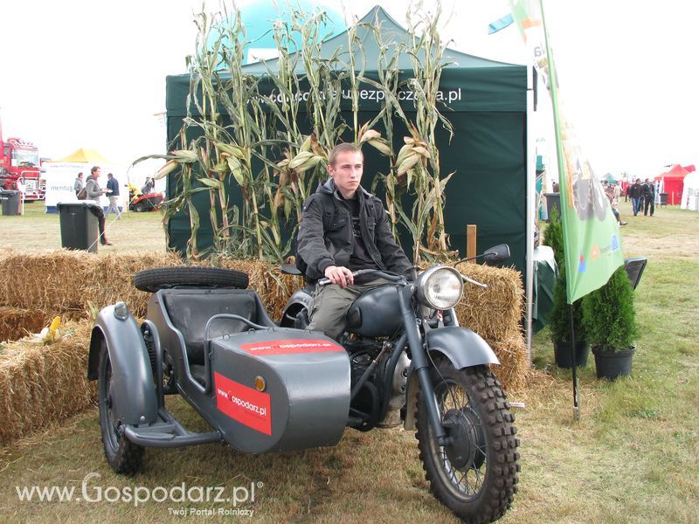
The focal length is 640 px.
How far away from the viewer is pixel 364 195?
3.42 metres

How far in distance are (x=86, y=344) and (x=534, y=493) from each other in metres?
2.68

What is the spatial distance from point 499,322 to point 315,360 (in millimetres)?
2355

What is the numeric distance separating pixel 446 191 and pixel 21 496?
4.03 metres

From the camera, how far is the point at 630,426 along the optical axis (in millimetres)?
3732

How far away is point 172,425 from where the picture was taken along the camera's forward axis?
9.57 ft

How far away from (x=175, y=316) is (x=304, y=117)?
2892 millimetres

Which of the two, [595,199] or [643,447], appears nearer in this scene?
[643,447]

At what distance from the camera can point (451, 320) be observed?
2.92 metres

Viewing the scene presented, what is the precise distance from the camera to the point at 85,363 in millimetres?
3895

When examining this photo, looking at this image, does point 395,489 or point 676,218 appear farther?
point 676,218

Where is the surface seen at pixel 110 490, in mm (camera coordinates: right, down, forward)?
(-1102, 1054, 2957)

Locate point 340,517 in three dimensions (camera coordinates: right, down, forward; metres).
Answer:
(-0.04, 1.08, 2.70)

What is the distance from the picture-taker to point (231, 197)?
5852 mm

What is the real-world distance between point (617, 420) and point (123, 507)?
9.11ft

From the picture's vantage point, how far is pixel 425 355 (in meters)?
2.62

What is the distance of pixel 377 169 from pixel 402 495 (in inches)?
133

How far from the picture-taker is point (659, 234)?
55.3 feet

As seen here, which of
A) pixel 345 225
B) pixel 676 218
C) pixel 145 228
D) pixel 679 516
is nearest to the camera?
pixel 679 516

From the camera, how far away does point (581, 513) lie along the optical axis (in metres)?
2.75

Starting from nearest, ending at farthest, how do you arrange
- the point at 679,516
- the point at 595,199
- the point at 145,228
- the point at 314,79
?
the point at 679,516
the point at 595,199
the point at 314,79
the point at 145,228

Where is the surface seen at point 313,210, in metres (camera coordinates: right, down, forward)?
(-0.18, -0.26, 3.25)

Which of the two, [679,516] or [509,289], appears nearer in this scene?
[679,516]
